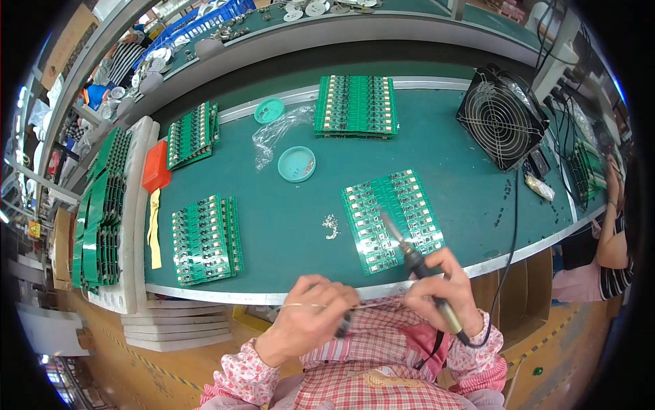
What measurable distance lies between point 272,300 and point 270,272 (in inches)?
1.81

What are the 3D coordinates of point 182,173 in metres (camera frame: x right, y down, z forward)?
(-0.328, -0.082, 0.413)

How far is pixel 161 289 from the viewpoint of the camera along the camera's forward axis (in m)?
0.34

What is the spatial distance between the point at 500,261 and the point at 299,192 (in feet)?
1.23

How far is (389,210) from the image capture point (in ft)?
1.03

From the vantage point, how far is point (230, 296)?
0.31 meters

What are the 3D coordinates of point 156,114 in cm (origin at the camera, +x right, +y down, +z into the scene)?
(-58.3, -33.3, 50.9)

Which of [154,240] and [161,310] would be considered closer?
[154,240]

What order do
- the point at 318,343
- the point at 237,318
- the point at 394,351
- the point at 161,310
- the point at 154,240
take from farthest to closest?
the point at 237,318
the point at 161,310
the point at 154,240
the point at 394,351
the point at 318,343

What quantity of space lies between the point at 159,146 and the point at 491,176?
2.472ft

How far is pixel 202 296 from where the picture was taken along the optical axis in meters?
0.32

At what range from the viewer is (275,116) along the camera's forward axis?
0.40m

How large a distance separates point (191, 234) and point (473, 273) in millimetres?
487

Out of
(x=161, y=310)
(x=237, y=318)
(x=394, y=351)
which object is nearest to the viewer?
(x=394, y=351)

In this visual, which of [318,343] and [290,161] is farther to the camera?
[290,161]

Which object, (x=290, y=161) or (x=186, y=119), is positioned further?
(x=186, y=119)

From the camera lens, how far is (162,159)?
15.75 inches

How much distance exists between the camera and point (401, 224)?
30.7 cm

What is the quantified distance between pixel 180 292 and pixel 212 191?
0.740 ft

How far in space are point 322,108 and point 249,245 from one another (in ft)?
0.90

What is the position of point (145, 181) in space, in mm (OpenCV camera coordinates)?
(-442, -69, 385)

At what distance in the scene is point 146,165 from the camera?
1.311 feet

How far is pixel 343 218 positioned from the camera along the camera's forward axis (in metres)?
0.32
